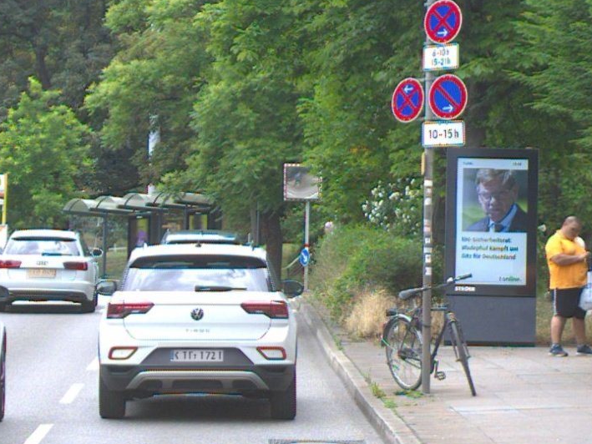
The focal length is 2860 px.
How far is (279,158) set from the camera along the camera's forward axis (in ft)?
252

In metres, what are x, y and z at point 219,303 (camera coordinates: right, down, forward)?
(-0.66, 0.69, 24.36)

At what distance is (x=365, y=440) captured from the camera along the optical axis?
23.3 m

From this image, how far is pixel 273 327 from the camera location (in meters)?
24.4

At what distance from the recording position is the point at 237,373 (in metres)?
24.3

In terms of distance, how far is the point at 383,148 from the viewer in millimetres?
56191

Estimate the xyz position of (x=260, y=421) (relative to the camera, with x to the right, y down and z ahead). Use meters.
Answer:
(-0.32, 1.77, 25.39)

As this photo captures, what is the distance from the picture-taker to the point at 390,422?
25.3 m

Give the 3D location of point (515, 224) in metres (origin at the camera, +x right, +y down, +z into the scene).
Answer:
(2.89, 0.04, 37.64)

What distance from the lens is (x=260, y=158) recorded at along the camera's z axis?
76.6 meters

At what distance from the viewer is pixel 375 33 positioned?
40269mm

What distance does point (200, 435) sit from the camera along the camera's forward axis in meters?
23.5
